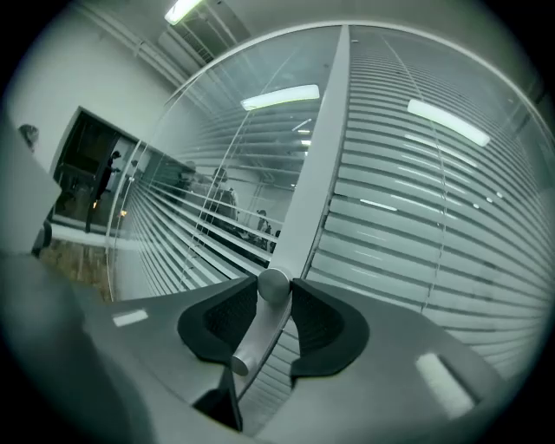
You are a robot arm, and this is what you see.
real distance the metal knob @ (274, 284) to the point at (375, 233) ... 4.3 in
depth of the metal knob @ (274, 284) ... 3.5 in
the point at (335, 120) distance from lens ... 5.0 in
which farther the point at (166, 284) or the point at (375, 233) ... the point at (166, 284)
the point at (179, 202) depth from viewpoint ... 10.3 in
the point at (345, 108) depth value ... 5.2 in
